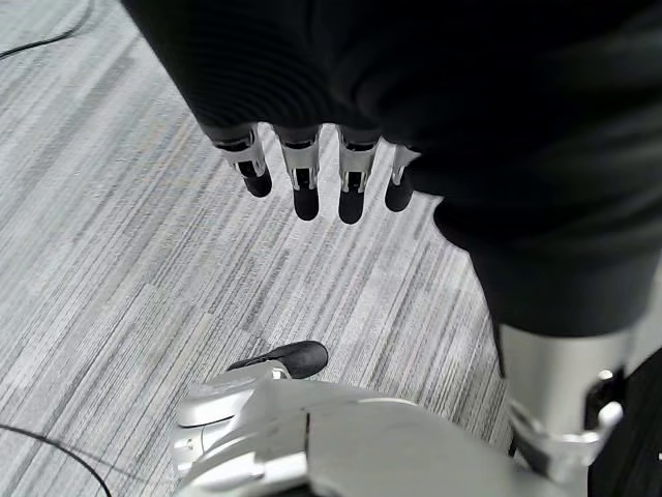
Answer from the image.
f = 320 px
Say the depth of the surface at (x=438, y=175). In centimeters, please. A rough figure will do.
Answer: 6 centimeters.
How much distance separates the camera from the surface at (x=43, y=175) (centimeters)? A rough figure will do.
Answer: 56 centimeters.
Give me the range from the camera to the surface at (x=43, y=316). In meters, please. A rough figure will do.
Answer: 0.52 meters.
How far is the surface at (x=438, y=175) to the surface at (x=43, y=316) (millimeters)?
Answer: 680 millimeters.
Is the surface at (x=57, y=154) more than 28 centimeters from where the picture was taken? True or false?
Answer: True.
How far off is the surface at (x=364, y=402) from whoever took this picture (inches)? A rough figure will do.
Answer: 6 inches.
